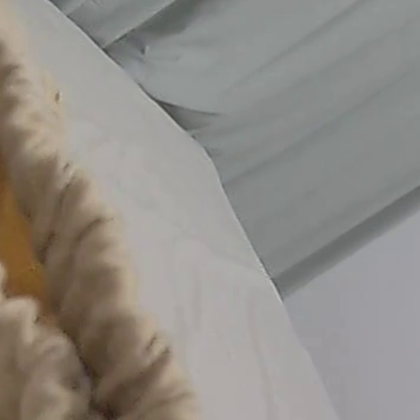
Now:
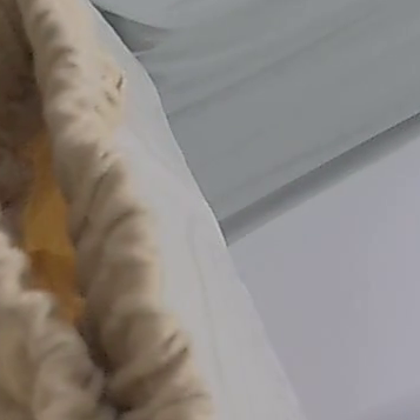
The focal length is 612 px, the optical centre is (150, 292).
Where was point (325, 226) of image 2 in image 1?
[381, 272]
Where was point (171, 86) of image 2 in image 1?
[227, 159]
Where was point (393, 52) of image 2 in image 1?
out of view
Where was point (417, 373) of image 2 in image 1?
out of view
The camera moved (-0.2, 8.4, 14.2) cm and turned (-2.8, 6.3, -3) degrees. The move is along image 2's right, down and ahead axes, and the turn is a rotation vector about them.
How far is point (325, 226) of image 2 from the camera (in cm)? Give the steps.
Same point in image 1: (381, 272)
Lens distortion: too large to triangulate
Estimated depth: about 204.0 cm
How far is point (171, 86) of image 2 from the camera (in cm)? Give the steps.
Same point in image 1: (227, 159)
Lens distortion: too large to triangulate
Estimated depth: about 153.9 cm
